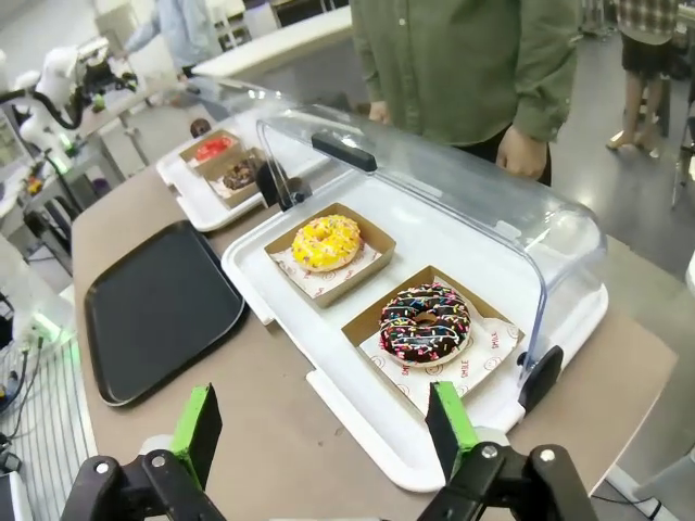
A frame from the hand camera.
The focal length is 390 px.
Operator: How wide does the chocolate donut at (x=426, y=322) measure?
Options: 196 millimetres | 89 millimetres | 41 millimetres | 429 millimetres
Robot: 89 millimetres
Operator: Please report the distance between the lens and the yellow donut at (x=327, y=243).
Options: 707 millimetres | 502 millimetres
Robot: 502 millimetres
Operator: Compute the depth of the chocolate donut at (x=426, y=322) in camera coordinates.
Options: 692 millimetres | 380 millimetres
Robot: 380 millimetres
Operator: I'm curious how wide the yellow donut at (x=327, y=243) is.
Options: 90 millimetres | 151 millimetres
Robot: 90 millimetres
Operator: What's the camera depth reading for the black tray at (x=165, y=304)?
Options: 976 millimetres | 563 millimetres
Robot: 563 millimetres
